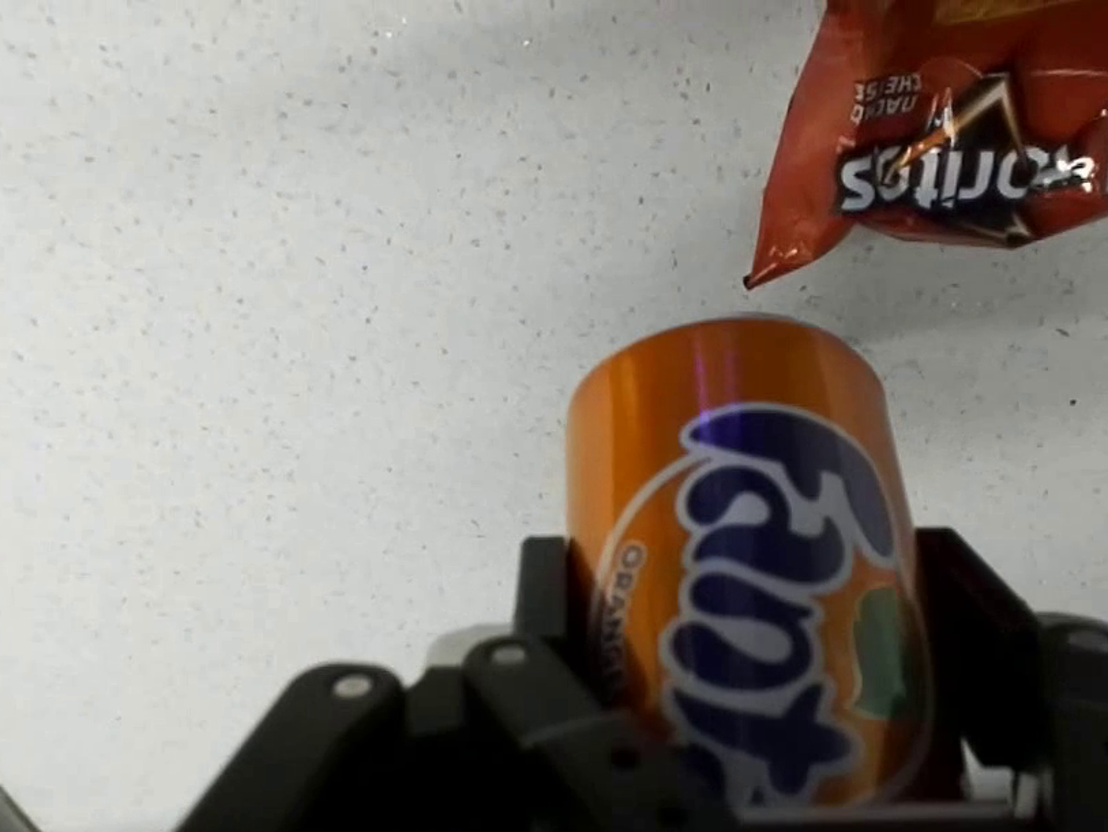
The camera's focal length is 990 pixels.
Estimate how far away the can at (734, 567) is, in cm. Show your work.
Physical size: about 5.1 cm
Opposite edges: (570, 586), (916, 547)
Size in pixels = sqrt((916 - 570)^2 + (586 - 547)^2) = 348 px
Depth = focal length * physical size / size in pixels = 990 * 5.1 / 348 = 14.5 cm
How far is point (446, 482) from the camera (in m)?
0.454
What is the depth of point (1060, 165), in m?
0.299
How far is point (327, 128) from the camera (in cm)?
35.8
